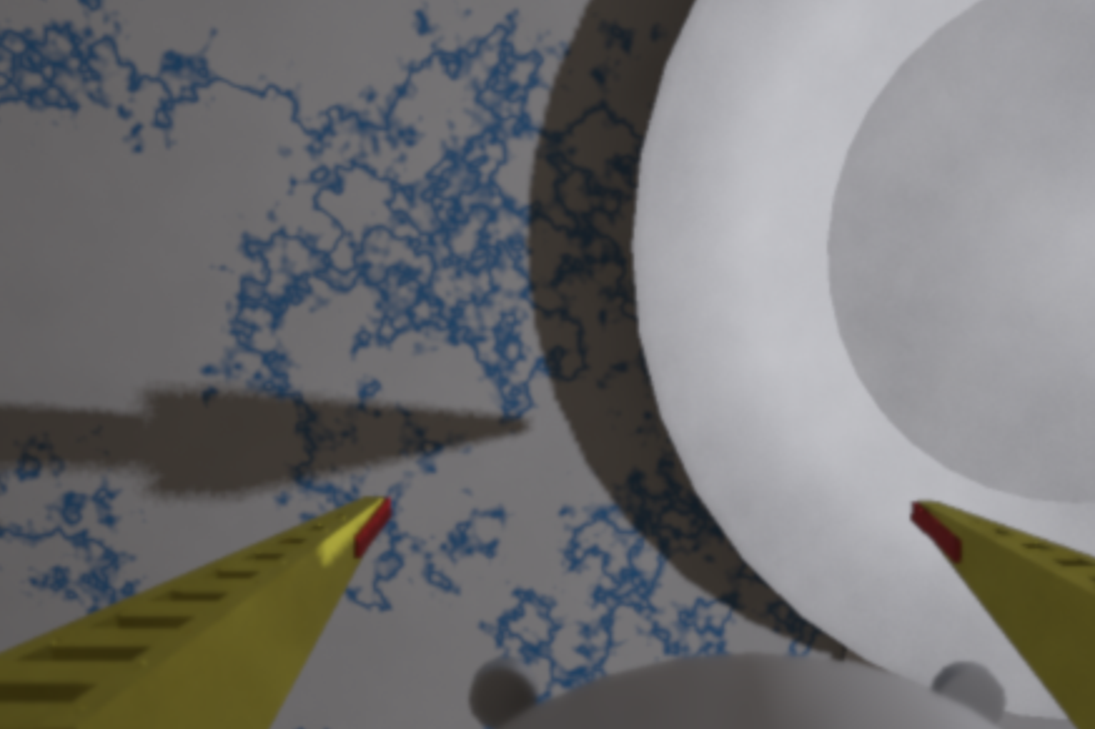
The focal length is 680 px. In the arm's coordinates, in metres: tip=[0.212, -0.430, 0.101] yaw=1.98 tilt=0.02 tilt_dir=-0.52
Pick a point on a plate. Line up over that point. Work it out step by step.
Plate: pixel (960, 219)
Where the gripper would land: (637, 405)
Error right in the picture ≈ 0.092 m
Error up in the picture ≈ 0.058 m
Picture right, in the arm's axes = (cos(yaw), sin(yaw)) = (cos(1.98), sin(1.98)) = (-0.398, 0.917)
Picture up, in the arm's axes = (-sin(yaw), cos(yaw)) = (-0.917, -0.398)
Move = error right × picture right + error up × picture up = 0.092 × (-0.398, 0.917) + 0.058 × (-0.917, -0.398) = (-0.090, 0.061) m
Target = tip + move = (0.212, -0.430) + (-0.090, 0.061) = (0.122, -0.369) m
Length of the move = √((-0.090)² + 0.061²) = 0.109 m
Already lined up (within 0.02 m)? 0.109 ≥ 0.02, so no
